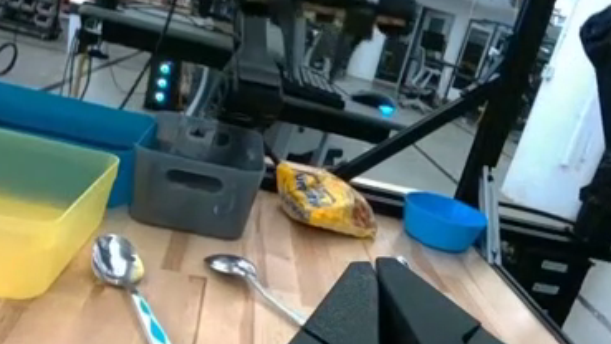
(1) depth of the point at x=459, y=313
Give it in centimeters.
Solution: Approximately 7.9 cm.
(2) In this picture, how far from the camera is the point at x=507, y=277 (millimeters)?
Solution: 667 mm.
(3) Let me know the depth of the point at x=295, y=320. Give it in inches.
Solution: It's about 17.8 in away.
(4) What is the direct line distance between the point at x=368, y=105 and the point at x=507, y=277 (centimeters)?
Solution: Around 79.6 cm, point to point.
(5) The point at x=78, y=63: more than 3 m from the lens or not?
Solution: No
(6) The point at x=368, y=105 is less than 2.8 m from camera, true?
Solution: Yes
